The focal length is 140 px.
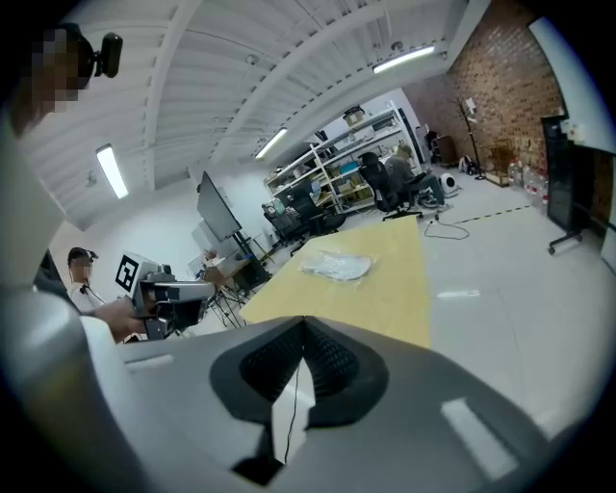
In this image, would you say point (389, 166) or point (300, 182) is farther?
point (300, 182)

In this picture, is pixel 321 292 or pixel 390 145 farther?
pixel 390 145

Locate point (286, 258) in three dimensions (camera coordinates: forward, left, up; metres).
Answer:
(3.058, 0.428, -0.306)

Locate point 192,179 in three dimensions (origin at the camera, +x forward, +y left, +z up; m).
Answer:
(2.608, 2.561, 1.446)

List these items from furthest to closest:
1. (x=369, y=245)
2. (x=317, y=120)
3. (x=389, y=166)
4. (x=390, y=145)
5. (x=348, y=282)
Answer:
(x=317, y=120) → (x=390, y=145) → (x=389, y=166) → (x=369, y=245) → (x=348, y=282)

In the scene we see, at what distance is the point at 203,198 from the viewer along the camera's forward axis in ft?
5.042

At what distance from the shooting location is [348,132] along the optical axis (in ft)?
8.529

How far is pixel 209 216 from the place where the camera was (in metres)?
1.778

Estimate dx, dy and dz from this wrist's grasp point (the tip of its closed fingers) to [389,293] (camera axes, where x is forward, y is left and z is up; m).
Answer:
(0.189, -0.195, -0.058)

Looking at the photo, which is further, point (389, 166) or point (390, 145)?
point (390, 145)

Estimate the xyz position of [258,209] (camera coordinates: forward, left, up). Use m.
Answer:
(3.802, 1.308, 0.946)

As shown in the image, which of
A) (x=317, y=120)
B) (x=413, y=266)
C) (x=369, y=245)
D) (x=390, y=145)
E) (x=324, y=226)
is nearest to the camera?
(x=413, y=266)

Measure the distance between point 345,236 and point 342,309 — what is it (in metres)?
0.439

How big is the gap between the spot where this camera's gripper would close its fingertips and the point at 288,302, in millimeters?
372

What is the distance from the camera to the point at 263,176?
411.8 centimetres

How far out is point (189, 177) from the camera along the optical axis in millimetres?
2610

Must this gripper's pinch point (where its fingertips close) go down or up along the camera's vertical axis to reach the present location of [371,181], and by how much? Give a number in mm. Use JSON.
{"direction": "up", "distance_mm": 902}

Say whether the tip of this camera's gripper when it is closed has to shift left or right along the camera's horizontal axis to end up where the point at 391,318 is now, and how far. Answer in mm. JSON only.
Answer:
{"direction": "right", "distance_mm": 170}

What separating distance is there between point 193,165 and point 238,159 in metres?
1.302

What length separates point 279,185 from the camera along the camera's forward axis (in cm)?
432.5

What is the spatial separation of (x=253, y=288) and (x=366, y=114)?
4216mm

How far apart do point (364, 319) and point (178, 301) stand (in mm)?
344

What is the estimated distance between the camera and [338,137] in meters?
2.664

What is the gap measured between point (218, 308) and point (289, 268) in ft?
8.175

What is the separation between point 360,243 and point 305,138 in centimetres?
411.8

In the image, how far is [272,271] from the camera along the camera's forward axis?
2801 millimetres

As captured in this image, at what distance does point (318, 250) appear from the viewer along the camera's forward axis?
718 millimetres
